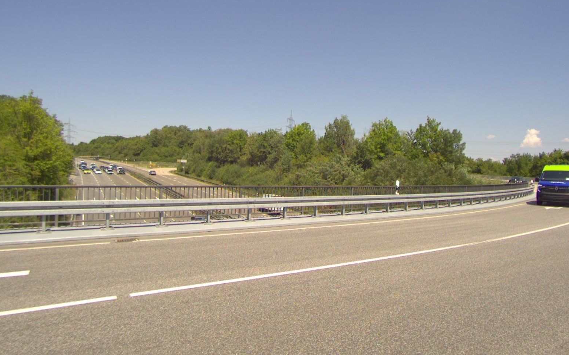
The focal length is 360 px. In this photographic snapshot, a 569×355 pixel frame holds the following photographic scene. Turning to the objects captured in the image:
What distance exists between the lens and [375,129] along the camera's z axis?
6978 centimetres

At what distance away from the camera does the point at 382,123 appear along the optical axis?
7059 cm

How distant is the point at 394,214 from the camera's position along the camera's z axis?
13899 millimetres

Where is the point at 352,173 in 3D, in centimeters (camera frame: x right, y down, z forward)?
(1172, -75, 6361)

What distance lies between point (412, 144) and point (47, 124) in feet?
182

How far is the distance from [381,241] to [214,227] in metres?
4.23

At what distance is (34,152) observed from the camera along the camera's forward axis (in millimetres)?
30215

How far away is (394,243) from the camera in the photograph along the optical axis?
8.00m

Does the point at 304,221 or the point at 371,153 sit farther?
the point at 371,153

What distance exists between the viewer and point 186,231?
28.5ft

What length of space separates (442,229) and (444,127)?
50433 mm

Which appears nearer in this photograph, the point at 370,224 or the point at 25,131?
the point at 370,224

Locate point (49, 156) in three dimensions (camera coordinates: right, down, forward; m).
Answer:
(-21.27, -1.84, 31.78)

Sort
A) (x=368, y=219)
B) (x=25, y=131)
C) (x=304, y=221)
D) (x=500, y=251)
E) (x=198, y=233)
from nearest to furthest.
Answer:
(x=500, y=251), (x=198, y=233), (x=304, y=221), (x=368, y=219), (x=25, y=131)

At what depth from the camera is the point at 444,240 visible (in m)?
8.64

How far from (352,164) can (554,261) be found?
58612 millimetres

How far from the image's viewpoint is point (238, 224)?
33.1 ft

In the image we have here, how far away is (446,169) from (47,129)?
159 ft

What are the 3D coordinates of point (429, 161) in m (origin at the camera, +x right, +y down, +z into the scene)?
(22.25, -2.35, 56.82)

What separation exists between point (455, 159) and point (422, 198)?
41.8 metres

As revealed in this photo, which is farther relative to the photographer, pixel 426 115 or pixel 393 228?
pixel 426 115

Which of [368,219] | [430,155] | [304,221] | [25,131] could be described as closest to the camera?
[304,221]

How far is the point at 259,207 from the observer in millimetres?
11674
